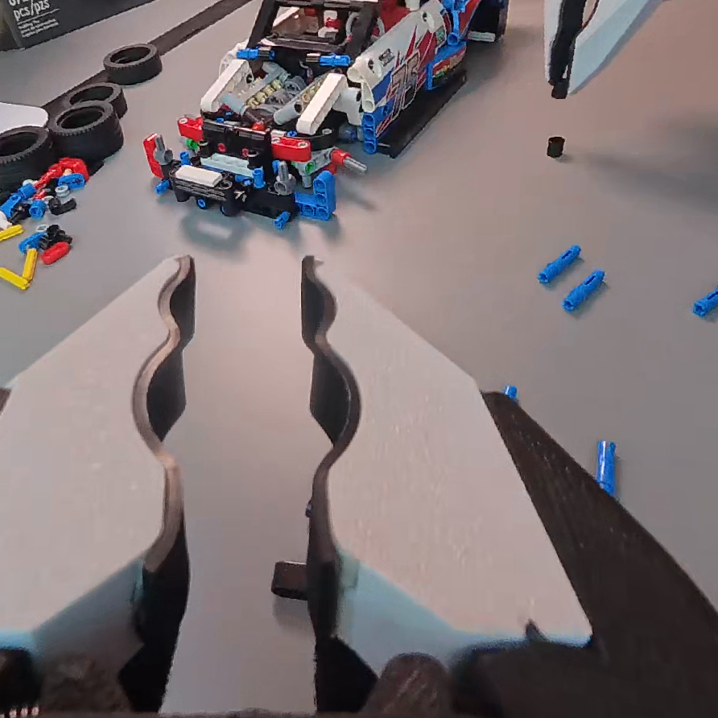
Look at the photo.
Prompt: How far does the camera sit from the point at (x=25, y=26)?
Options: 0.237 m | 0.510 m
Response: 0.510 m

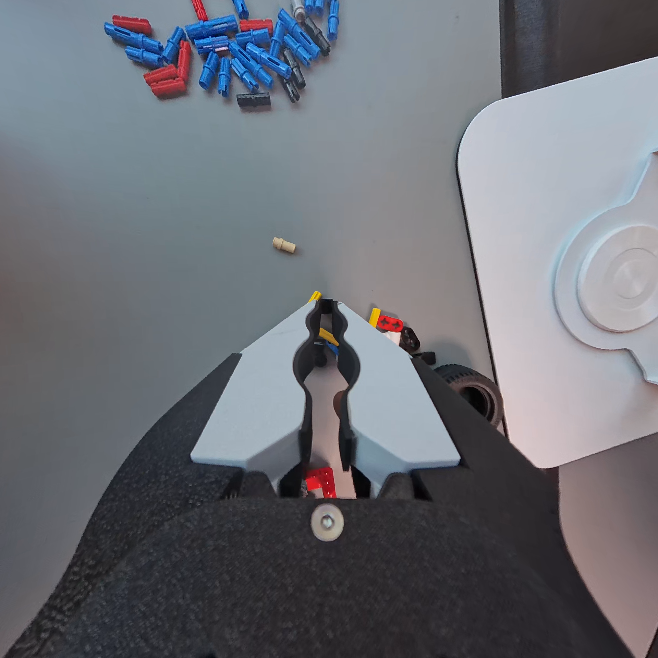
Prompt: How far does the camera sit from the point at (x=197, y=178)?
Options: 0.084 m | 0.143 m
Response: 0.143 m

